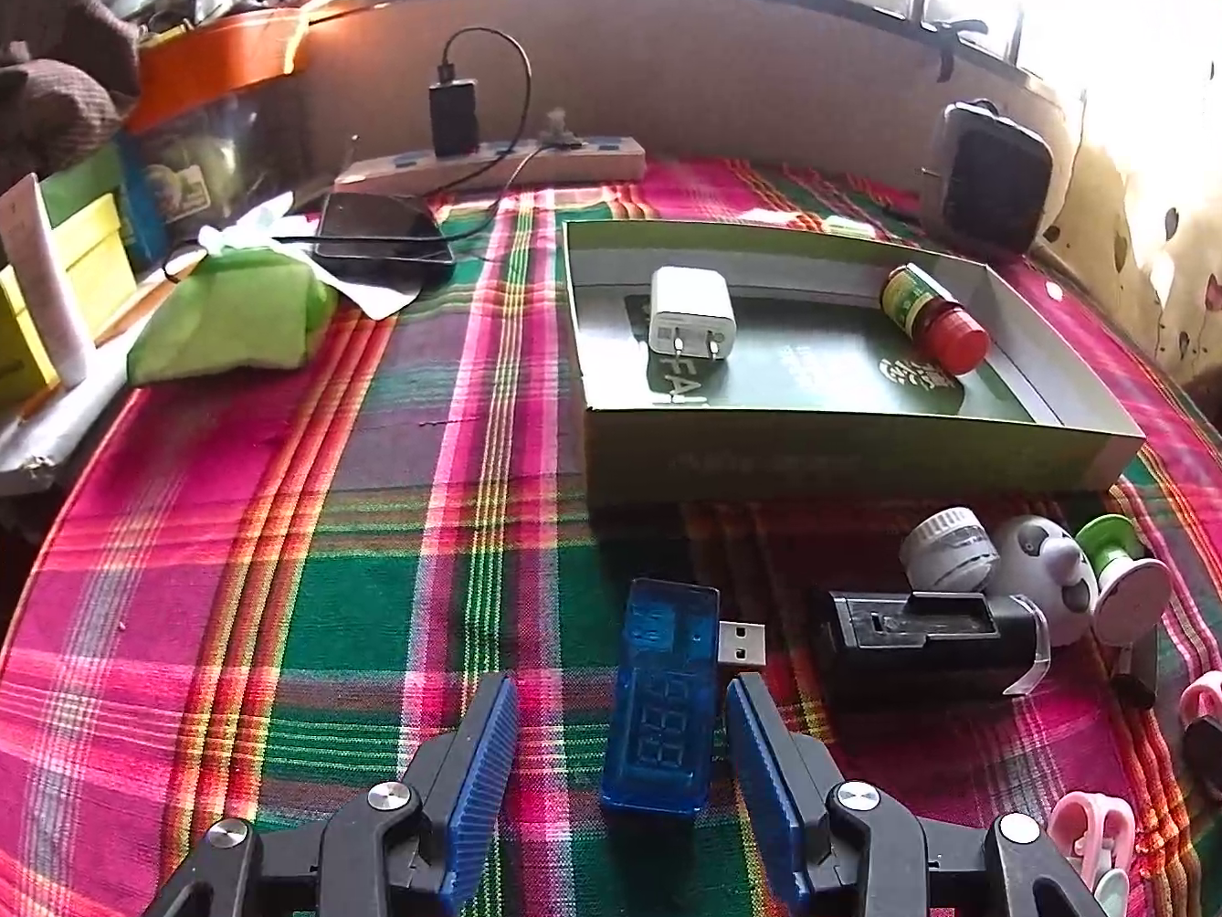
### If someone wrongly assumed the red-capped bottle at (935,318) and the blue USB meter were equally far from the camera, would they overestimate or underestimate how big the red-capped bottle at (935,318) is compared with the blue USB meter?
Underestimate

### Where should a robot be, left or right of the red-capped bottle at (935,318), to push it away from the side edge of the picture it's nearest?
Right

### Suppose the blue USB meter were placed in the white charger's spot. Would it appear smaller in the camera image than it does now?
Yes

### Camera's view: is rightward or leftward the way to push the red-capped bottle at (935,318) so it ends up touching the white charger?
Leftward

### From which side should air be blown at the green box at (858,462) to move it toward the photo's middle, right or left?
Right

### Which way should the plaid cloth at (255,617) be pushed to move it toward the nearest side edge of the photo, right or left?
Left

